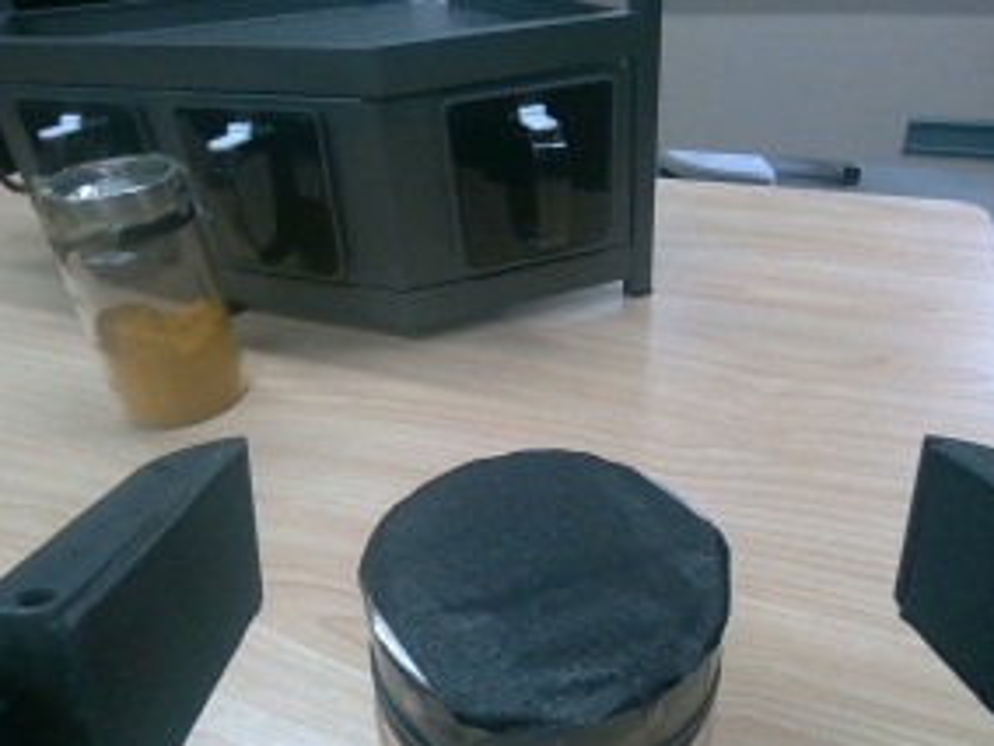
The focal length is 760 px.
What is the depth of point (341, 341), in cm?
46.5
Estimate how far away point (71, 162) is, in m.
0.453
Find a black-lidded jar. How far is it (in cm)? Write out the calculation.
Position in the image: (547, 646)
Edge pixels: (369, 644), (719, 644)
Size in pixels = 719 − 369 = 350 px
Physical size ≈ 5.5 cm
Distance from the camera = focal length × physical size / size in pixels = 760 × 5.5 / 350 = 11.9 cm
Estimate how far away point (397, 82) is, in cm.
37.3
